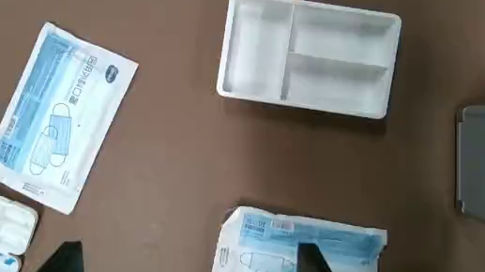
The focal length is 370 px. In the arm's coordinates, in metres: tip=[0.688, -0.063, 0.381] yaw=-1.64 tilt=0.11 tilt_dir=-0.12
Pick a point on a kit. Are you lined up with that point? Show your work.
Kit: pixel (309, 54)
Going straight down, the gripper lands at: (209, 159)
Gap right in the picture ≈ 0.145 m
Gap up in the picture ≈ 0.151 m
Picture right, in the arm's axes = (cos(yaw), sin(yaw)) = (cos(-1.64), sin(-1.64)) = (-0.069, -0.998)
Picture up, in the arm's axes = (-sin(yaw), cos(yaw)) = (0.998, -0.069)
Move = gap right × picture right + gap up × picture up = 0.145 × (-0.069, -0.998) + 0.151 × (0.998, -0.069) = (0.141, -0.155) m
Goal = tip + move = (0.688, -0.063) + (0.141, -0.155) = (0.829, -0.218) m
Length of the move = √(0.141² + (-0.155)²) = 0.210 m
Lined up (within 0.02 m)? 0.210 ≥ 0.02, so no
